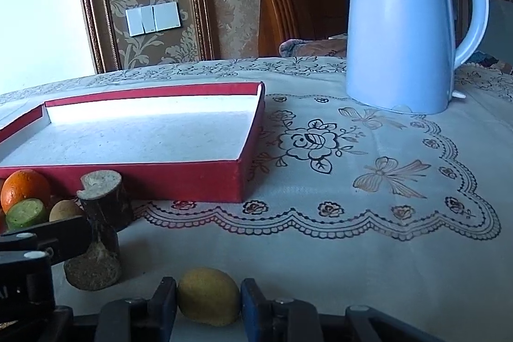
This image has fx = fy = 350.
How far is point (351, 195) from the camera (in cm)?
23.3
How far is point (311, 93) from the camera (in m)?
0.431
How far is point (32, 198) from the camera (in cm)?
23.7
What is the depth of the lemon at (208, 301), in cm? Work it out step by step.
Physical span ≈ 2.4 cm
Edge pixels: (208, 267), (208, 325)
Span in pixels = 325 - 267 = 58 px
Distance from the camera = focal length × physical span / span in pixels = 350 × 2.4 / 58 = 14.5 cm
